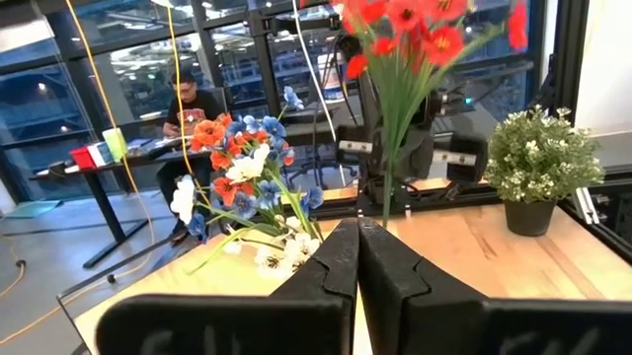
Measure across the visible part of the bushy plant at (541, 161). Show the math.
Real size ≈ 15.6 cm
Endpoints: (531, 110), (549, 200)
Size in pixels = sqrt((549 - 531)^2 + (200 - 110)^2) = 92 px
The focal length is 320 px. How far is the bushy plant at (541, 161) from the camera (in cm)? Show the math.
Distance from the camera = focal length * real size / size in pixels = 320 * 15.6 / 92 = 54.3 cm
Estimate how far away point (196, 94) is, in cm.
278.2
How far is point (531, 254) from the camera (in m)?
0.54
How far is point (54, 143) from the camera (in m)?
3.50
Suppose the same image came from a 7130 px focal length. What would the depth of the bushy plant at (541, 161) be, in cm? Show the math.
Distance from the camera = focal length * real size / size in pixels = 7130 * 15.6 / 92 = 1209.0 cm
